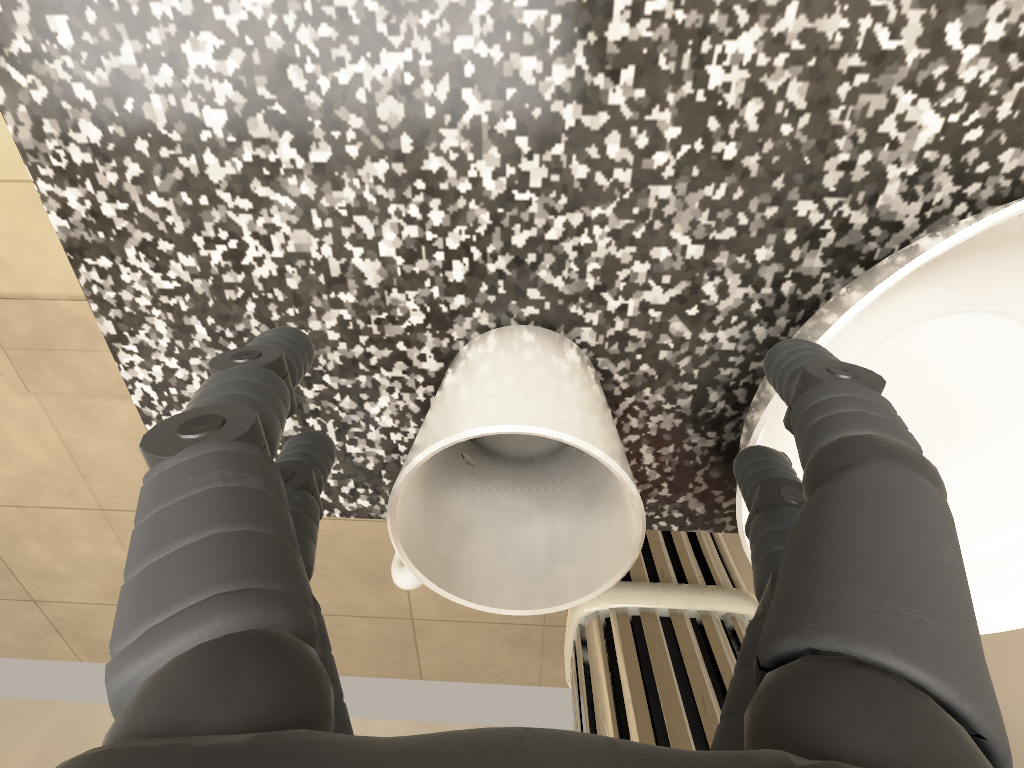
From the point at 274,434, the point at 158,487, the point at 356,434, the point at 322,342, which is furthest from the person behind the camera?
the point at 356,434

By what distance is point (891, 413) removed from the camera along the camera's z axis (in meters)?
0.084

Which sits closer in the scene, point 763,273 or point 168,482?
point 168,482

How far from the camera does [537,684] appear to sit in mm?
1976

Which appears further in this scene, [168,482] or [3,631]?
[3,631]

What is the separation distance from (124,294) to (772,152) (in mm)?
302

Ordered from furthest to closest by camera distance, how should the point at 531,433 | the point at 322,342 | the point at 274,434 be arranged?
the point at 322,342 > the point at 531,433 > the point at 274,434

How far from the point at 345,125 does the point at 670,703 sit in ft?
1.858

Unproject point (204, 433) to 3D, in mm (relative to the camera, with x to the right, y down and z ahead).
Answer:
(-52, 8, 73)

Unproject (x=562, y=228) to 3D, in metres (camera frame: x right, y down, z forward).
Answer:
(0.022, -0.068, 0.188)

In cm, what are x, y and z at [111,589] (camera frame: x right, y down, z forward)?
(-167.4, 85.9, 179.2)

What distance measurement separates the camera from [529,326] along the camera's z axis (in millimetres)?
203

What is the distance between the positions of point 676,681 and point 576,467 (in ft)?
1.327

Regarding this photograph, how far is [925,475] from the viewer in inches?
2.62

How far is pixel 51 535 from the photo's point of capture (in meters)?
1.655

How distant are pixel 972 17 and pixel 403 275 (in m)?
0.231

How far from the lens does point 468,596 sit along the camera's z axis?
162 mm

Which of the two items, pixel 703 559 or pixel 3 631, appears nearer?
pixel 703 559

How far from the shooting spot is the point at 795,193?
17.8 cm

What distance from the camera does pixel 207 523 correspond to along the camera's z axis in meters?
0.054

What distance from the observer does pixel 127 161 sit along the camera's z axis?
183 mm

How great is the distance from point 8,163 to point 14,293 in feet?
1.194

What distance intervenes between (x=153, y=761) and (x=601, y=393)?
16.4 centimetres
